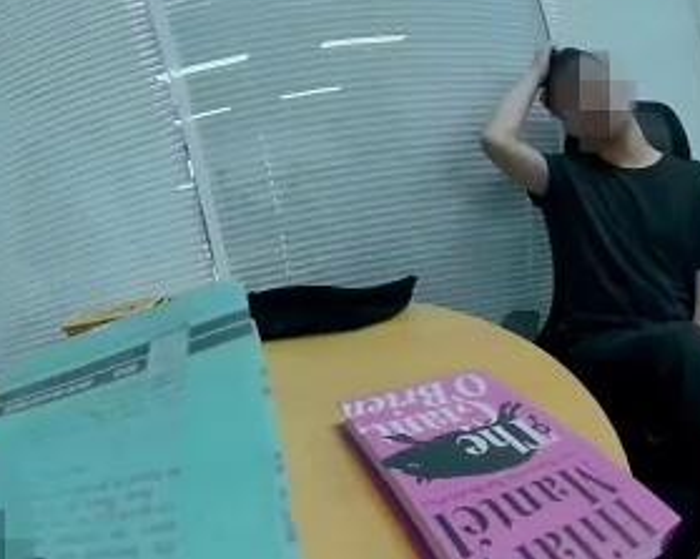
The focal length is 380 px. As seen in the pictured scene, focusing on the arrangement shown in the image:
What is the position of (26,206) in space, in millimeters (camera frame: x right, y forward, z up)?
(-732, 691, 222)

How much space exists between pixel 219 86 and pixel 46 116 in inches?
16.27

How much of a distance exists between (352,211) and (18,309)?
89.2 cm

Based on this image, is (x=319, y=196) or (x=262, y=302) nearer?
(x=262, y=302)

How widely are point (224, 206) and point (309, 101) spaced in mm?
322

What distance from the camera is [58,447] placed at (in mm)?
104

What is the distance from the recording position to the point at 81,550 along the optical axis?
7.7 centimetres

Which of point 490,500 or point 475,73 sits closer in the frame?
point 490,500

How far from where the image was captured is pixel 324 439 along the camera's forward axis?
35.1 cm

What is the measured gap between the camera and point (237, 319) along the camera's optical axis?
16.4 centimetres

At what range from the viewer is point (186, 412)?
12.1cm

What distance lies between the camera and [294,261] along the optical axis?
963 millimetres

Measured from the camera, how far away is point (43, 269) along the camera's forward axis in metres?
0.726

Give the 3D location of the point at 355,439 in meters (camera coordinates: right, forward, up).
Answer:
(0.011, 0.328, -0.138)

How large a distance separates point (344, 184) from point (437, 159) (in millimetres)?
259

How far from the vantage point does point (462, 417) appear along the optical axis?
0.332 metres

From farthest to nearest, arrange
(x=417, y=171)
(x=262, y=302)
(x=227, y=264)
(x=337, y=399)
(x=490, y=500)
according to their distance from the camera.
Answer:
(x=417, y=171), (x=227, y=264), (x=262, y=302), (x=337, y=399), (x=490, y=500)

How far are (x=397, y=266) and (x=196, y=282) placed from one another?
0.518 metres

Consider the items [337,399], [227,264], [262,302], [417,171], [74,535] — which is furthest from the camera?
[417,171]

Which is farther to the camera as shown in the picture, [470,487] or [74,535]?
[470,487]

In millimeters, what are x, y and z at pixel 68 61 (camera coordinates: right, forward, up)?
(-576, 689, 556)

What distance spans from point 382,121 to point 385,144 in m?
0.055

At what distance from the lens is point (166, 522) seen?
0.294 feet
